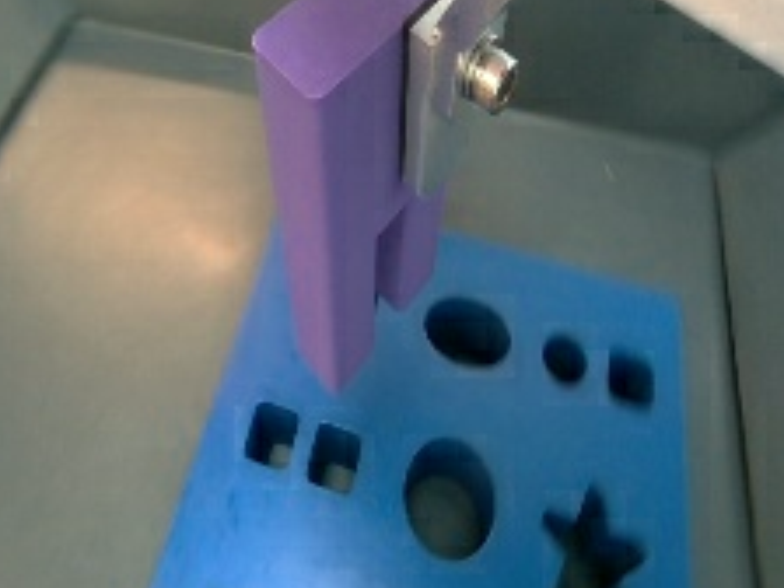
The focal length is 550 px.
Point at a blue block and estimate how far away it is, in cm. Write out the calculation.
Position in the image: (530, 418)
Opposite edges: (194, 462), (684, 462)
Size in pixels = 684 - 194 = 490 px
Actual size: about 23.5 cm
Depth = focal length * actual size / size in pixels = 550 * 23.5 / 490 = 26.4 cm
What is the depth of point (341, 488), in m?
0.29
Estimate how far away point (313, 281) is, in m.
0.15
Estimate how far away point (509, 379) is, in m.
0.28
